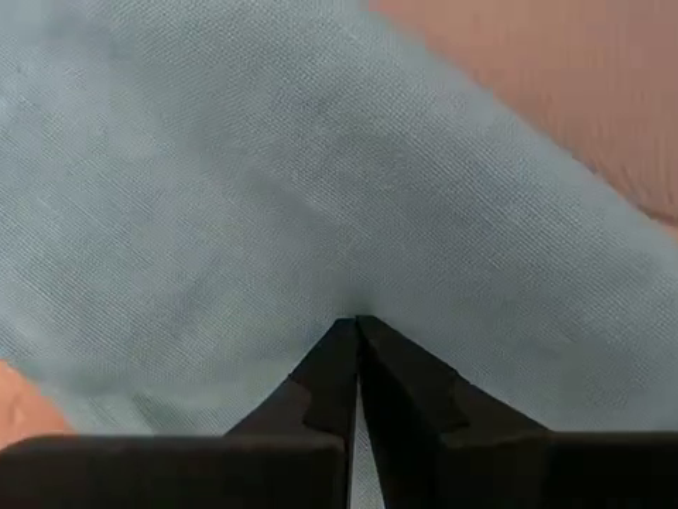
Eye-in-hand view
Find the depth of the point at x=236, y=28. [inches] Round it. 4 inches
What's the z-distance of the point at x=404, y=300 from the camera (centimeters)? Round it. 11 centimeters
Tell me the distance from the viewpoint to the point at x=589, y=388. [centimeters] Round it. 11 centimeters
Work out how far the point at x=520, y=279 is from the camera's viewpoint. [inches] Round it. 4 inches
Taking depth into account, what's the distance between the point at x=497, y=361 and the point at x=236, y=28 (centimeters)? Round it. 10 centimeters
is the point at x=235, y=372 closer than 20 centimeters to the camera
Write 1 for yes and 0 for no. 1
